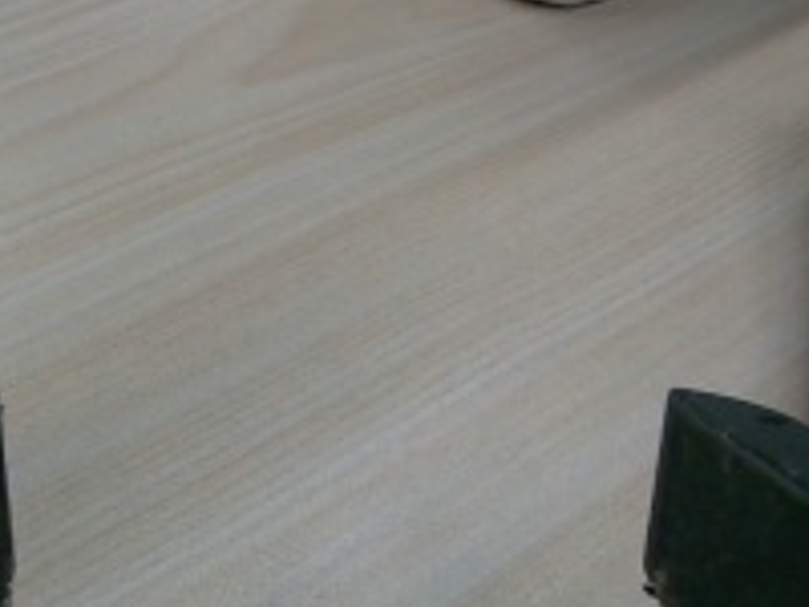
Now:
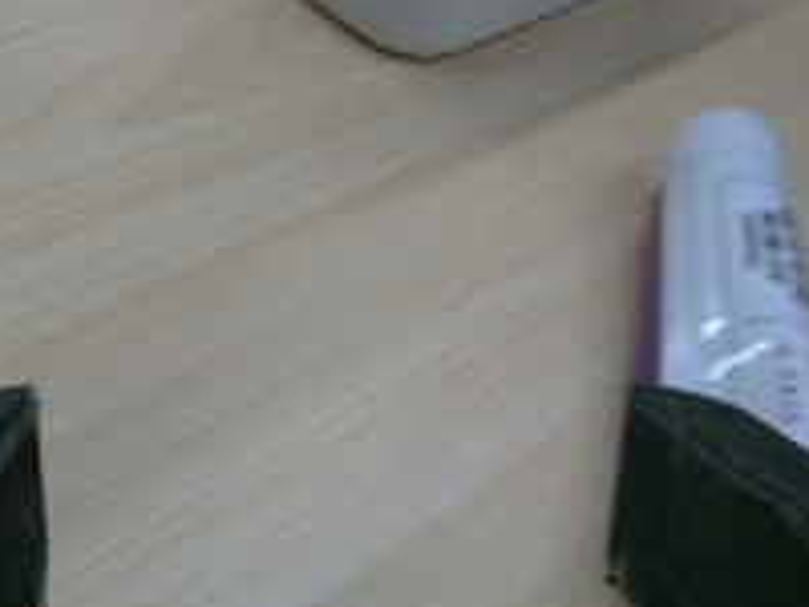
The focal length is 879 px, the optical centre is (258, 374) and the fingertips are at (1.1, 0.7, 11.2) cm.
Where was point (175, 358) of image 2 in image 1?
[316, 321]
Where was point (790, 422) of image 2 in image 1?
out of view
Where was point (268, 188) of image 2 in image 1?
[406, 144]
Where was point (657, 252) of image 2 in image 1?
out of view
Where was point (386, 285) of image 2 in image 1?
[538, 245]
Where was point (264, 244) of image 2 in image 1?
[405, 203]
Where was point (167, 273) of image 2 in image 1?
[303, 233]
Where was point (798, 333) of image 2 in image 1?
out of view
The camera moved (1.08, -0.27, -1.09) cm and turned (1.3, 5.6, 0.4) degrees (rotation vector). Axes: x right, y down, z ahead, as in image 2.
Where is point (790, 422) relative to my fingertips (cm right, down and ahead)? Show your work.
Same point in image 1: out of view, so can't triangulate
Estimated depth ≈ 15.2 cm
Right of the camera = (x - centre x) × depth / focal length = (790 - 258) × 15.2 / 879 = 9.2 cm
Down from the camera = (y - centre y) × depth / focal length = (422 - 374) × 15.2 / 879 = 0.8 cm
Offset = (right, down, depth) - fingertips = (9.2, 0.8, 15.2) - (1.1, 0.7, 11.2) = (8.1, 0.1, 4.0) cm
Between the fingers? no
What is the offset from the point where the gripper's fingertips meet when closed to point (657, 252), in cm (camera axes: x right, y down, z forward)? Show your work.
Same point in image 1: out of view, so can't triangulate
Estimated depth ≈ 20.5 cm
Right of the camera = (x - centre x) × depth / focal length = (657 - 258) × 20.5 / 879 = 9.3 cm
Down from the camera = (y - centre y) × depth / focal length = (252 - 374) × 20.5 / 879 = -2.8 cm
Offset = (right, down, depth) - fingertips = (9.3, -2.8, 20.5) - (1.1, 0.7, 11.2) = (8.2, -3.5, 9.3) cm
Between the fingers? no
